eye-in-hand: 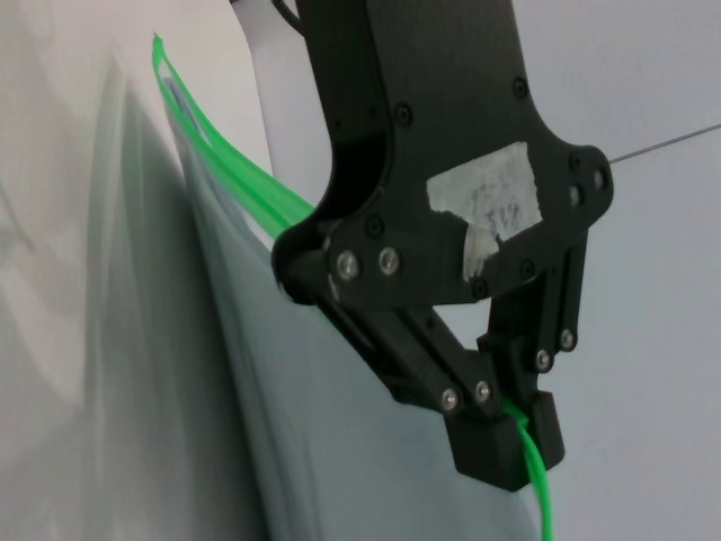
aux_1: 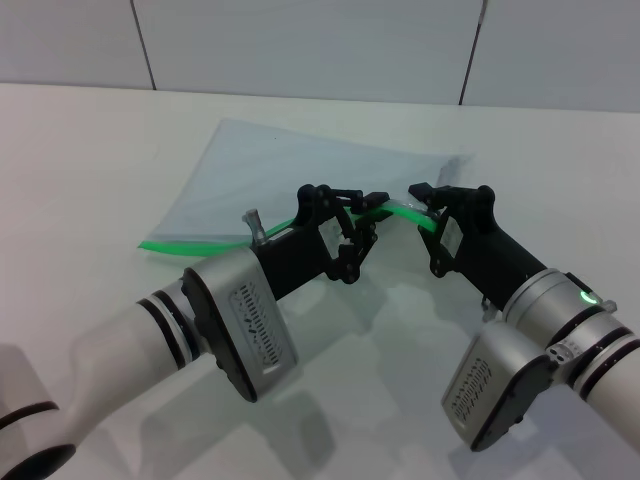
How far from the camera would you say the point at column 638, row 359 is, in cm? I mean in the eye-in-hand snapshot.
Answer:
44.5cm
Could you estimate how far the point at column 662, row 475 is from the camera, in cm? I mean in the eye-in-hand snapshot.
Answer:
40.9cm
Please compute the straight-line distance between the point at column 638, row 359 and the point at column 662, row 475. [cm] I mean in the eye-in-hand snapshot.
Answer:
7.4cm
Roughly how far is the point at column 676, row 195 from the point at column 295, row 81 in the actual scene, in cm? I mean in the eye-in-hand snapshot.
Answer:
35.6cm
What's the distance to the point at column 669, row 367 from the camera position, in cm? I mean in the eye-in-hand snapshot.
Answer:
43.8cm
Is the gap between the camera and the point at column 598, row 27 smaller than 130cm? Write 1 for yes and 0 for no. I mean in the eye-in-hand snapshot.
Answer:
1
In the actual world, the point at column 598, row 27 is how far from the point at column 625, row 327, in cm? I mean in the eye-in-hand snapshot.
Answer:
24.8cm
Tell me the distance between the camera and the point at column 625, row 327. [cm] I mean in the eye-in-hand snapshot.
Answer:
45.6cm
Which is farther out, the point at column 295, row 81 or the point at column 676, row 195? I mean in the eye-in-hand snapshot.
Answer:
the point at column 295, row 81
